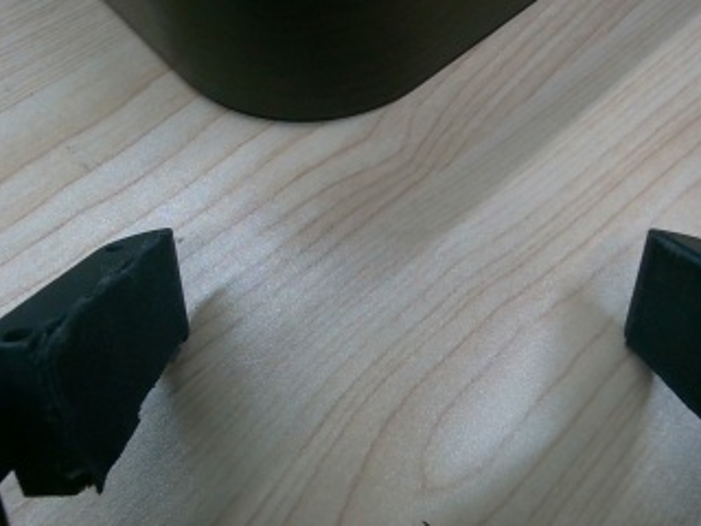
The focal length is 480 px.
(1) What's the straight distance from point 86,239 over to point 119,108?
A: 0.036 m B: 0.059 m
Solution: A
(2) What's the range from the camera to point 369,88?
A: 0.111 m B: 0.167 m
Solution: A
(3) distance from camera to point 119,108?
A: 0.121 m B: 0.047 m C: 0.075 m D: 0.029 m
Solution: A
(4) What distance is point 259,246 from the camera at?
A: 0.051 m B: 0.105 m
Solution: B
